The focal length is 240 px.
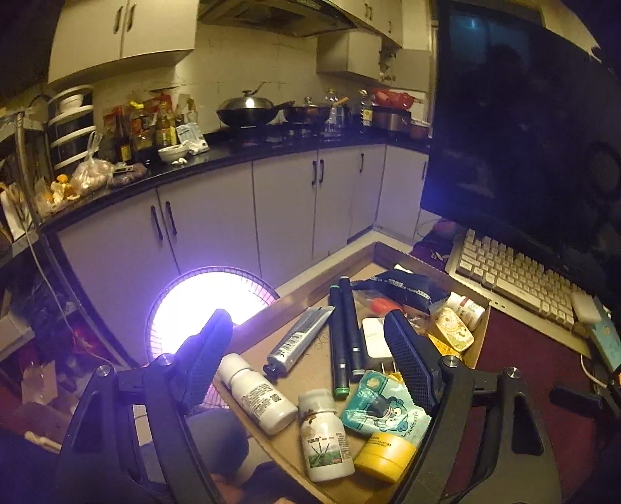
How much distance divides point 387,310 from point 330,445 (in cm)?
15.2

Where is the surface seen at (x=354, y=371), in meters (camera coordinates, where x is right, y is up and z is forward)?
(0.043, -0.109, 0.200)

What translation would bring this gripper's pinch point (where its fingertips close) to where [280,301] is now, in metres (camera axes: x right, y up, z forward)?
(-0.029, -0.016, 0.123)

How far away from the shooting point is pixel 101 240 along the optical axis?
0.55 metres

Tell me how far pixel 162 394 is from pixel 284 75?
68.58 inches

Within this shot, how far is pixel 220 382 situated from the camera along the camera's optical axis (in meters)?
0.18

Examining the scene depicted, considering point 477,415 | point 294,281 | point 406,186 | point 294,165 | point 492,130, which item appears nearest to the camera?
point 477,415

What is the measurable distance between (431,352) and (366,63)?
6.519 feet

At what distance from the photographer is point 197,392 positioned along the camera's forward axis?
0.223ft

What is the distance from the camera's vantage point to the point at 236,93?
1.13 metres

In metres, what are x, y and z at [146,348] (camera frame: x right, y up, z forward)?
(-0.427, -0.251, 0.493)

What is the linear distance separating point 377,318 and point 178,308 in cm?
53.4

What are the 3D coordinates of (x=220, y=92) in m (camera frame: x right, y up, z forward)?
(-0.490, 0.911, 1.058)

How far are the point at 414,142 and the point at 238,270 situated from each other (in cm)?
159.2

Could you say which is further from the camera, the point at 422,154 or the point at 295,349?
the point at 422,154

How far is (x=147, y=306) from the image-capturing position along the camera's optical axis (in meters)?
0.78

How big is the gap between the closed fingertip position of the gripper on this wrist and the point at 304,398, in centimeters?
8.8

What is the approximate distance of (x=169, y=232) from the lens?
0.74 m

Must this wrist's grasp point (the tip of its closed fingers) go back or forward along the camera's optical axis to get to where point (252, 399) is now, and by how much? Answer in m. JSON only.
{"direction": "forward", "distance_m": 0.028}

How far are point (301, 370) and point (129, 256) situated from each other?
75.4 centimetres

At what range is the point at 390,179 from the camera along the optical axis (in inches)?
65.97

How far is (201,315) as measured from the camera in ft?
1.97

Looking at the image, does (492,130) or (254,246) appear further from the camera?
(254,246)

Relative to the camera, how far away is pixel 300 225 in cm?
126.0

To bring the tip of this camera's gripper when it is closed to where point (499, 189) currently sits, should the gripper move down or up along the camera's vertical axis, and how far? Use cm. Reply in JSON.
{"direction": "up", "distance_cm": 15.1}

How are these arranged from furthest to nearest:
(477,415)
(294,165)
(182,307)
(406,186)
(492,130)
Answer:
1. (406,186)
2. (294,165)
3. (182,307)
4. (492,130)
5. (477,415)
